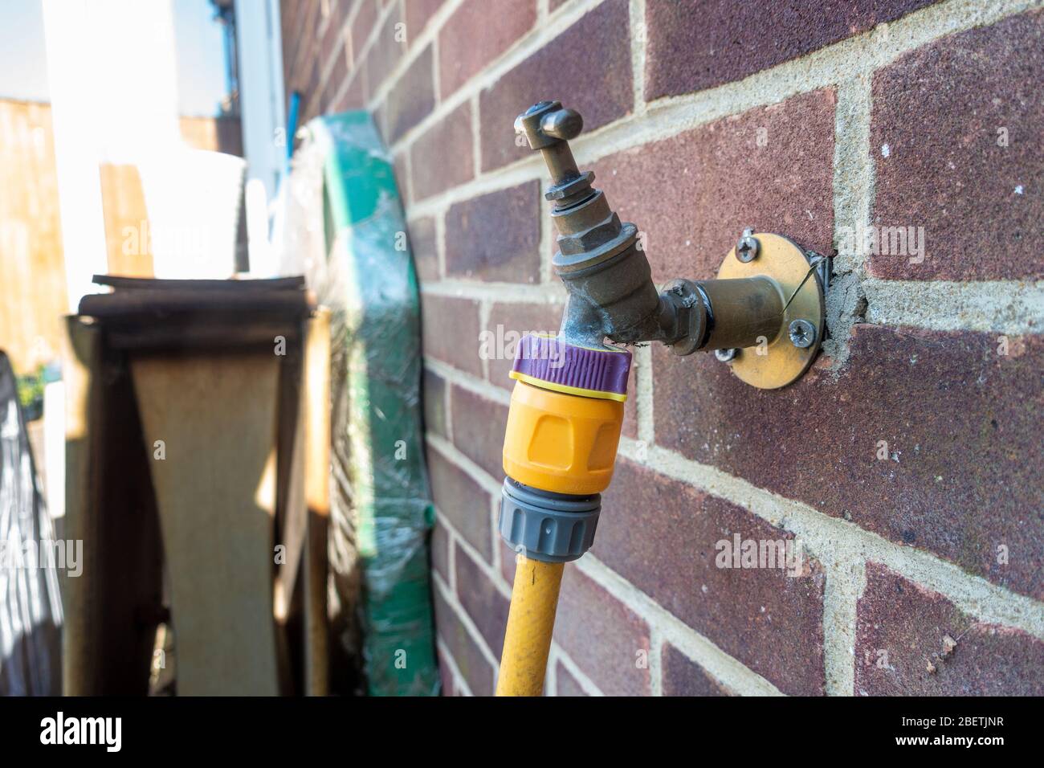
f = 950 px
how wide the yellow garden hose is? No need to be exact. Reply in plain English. Probably around 18 millimeters.
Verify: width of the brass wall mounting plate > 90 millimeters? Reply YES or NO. NO
